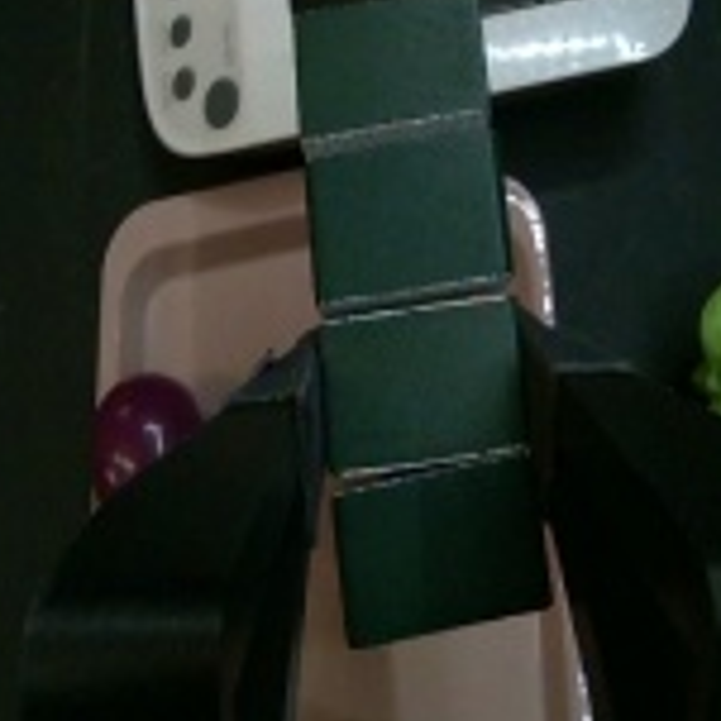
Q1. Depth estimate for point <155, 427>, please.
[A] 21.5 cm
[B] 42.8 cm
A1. A

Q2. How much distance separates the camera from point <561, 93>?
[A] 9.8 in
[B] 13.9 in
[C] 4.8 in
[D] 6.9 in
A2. A

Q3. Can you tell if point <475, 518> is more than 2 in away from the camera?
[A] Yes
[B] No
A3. A

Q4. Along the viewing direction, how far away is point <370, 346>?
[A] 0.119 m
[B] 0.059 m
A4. A

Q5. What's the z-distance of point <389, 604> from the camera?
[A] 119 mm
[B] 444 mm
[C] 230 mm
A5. A

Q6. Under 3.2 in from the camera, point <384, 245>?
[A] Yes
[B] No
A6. B

